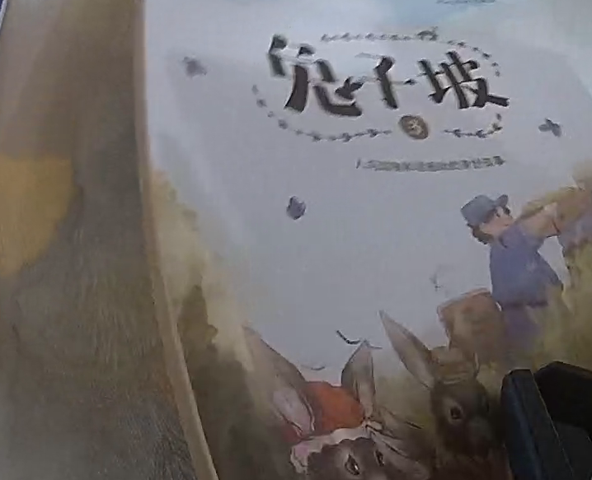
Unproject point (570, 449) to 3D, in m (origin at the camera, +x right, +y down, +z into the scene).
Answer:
(0.051, 0.041, 0.081)

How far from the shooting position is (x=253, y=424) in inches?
3.83

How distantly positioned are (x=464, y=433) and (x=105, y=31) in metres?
0.176

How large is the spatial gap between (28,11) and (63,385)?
0.444 ft

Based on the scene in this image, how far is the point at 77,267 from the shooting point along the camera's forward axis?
0.142 m

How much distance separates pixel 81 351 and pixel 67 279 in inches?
0.83

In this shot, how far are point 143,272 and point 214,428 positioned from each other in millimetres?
67

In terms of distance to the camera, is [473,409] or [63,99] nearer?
[473,409]

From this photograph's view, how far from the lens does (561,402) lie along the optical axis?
0.339ft

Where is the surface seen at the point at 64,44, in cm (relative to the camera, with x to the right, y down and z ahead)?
(-8.8, -6.9, 16.3)

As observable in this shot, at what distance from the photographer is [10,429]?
123 millimetres

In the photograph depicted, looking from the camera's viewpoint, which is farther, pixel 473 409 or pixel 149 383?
pixel 149 383

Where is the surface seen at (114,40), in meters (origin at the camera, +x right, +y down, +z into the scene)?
(-0.070, -0.071, 0.167)

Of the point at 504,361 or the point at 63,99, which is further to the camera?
the point at 63,99

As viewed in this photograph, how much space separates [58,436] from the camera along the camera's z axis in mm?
126

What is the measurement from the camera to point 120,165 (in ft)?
0.507

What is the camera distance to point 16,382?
128mm

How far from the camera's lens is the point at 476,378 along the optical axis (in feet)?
0.403

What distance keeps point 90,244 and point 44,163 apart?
0.032 m

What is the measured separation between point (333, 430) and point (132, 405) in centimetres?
6.3

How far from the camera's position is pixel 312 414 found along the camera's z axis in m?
0.104
